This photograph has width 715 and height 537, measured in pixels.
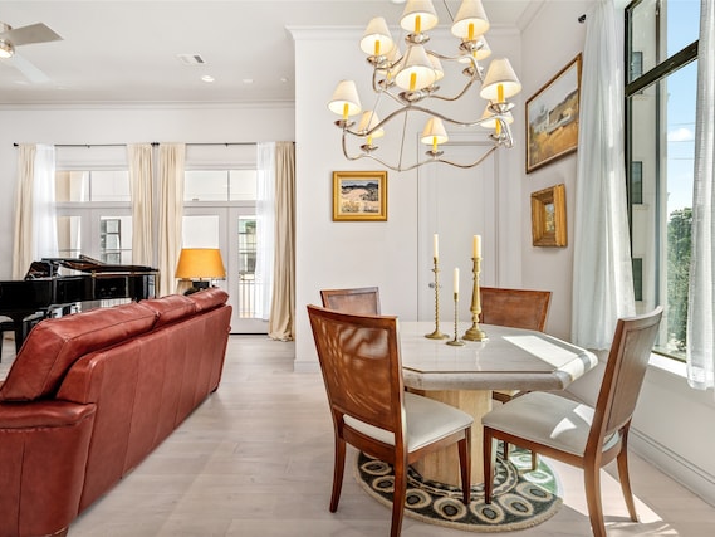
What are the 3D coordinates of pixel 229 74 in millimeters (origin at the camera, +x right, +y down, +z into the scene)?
(-1616, -2433, 5072)

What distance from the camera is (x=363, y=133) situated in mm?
2272

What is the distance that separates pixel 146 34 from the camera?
416 cm

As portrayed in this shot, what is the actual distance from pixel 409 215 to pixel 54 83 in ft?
16.3

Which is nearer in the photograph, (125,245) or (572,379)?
(572,379)

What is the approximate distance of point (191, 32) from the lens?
13.5 ft

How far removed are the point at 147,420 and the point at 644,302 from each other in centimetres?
299

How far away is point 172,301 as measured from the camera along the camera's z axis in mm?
2502

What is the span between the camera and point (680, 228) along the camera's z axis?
7.41 feet

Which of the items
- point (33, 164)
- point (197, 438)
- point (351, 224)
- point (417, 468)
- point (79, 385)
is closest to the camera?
point (79, 385)

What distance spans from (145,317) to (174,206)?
4.18 m

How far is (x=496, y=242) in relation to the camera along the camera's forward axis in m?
4.19

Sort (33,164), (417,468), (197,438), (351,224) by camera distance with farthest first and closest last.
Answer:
1. (33,164)
2. (351,224)
3. (197,438)
4. (417,468)

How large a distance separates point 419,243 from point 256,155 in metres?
3.10

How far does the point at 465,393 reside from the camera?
81.4 inches

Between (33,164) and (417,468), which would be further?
(33,164)

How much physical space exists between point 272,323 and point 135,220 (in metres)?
2.47

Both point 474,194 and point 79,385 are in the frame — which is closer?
point 79,385

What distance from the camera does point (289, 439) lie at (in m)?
2.61

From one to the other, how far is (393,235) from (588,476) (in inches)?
117

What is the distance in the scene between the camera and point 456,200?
165 inches

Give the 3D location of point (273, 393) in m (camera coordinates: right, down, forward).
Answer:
(-0.74, 1.08, 3.51)

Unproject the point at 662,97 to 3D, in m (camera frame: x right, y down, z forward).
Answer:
(1.78, -1.00, 2.38)
